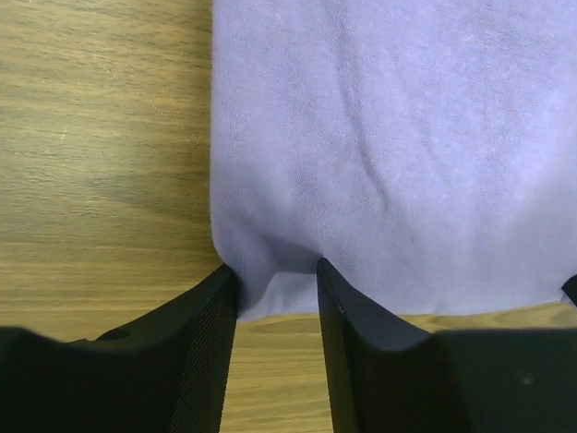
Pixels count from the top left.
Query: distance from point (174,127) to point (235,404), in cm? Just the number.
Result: 15.1
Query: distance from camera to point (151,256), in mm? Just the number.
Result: 140
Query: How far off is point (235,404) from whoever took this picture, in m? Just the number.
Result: 0.193
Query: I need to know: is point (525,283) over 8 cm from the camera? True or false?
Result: True.
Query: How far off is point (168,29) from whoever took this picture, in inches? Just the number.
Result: 4.2
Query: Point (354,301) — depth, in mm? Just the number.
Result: 97
